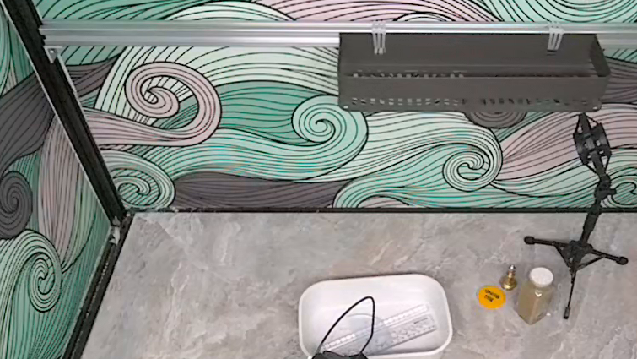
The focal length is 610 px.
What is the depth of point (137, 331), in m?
1.055
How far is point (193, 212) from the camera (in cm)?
127.0
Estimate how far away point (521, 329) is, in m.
1.057
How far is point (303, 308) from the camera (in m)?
1.017
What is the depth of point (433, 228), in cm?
121.4
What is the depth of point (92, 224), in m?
1.191
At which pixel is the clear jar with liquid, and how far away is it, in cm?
(535, 298), 100.7 cm
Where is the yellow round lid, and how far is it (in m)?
(488, 296), 1.099 m
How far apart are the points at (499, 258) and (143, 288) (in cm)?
66.4
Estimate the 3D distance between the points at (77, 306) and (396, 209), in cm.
63.4
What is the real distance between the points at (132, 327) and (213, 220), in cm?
28.1
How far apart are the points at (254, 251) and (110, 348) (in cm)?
30.5
